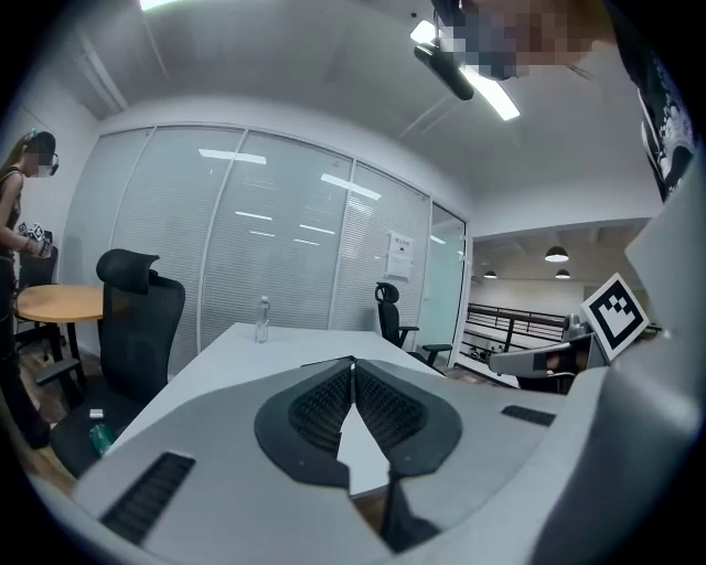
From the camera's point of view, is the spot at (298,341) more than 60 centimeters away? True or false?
true
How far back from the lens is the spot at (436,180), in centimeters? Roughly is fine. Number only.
198
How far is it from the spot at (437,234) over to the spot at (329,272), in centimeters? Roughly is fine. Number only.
154
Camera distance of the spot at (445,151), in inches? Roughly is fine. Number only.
82
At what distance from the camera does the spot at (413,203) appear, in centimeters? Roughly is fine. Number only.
180
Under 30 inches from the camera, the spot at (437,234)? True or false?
false
